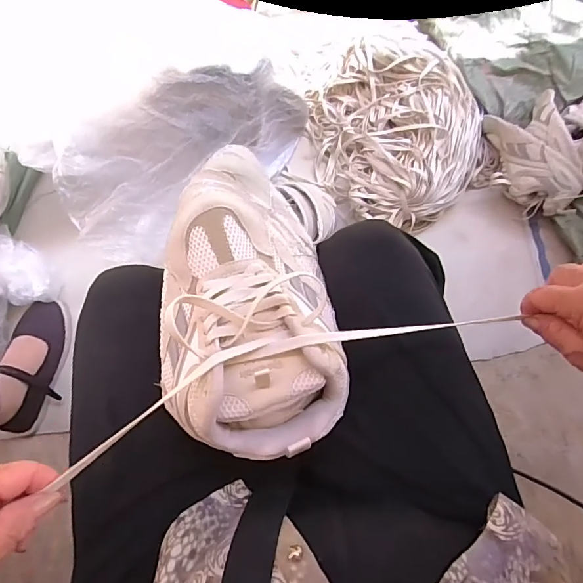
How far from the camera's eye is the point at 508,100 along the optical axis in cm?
89.0

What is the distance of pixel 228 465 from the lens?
360mm

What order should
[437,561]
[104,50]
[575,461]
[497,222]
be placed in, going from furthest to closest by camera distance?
[104,50] > [497,222] > [575,461] > [437,561]

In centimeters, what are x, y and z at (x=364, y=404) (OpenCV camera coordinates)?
(6.0, 9.3, 35.5)

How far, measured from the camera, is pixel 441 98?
80.2cm

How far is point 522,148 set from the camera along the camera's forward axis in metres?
0.777

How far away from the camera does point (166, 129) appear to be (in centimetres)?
60.4

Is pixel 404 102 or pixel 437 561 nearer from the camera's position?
pixel 437 561

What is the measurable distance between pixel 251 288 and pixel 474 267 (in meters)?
0.597

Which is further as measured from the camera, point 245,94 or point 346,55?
point 346,55

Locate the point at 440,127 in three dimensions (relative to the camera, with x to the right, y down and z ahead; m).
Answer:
(0.271, -0.298, 0.785)

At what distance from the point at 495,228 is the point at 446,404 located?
619 millimetres

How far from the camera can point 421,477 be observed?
318mm

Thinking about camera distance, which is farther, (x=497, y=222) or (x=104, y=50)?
(x=104, y=50)

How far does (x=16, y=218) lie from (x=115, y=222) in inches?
14.09

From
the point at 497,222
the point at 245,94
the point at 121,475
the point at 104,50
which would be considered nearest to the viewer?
the point at 121,475

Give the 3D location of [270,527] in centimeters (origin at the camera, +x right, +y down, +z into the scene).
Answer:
(-1.4, 15.7, 28.9)

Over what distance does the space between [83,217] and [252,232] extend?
382 mm

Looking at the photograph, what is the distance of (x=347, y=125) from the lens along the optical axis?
33.90 inches

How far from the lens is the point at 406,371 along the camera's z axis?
13.94 inches

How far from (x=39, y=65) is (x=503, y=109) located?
4.260ft

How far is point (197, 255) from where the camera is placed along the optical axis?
0.345 metres

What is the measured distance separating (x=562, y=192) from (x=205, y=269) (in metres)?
0.729
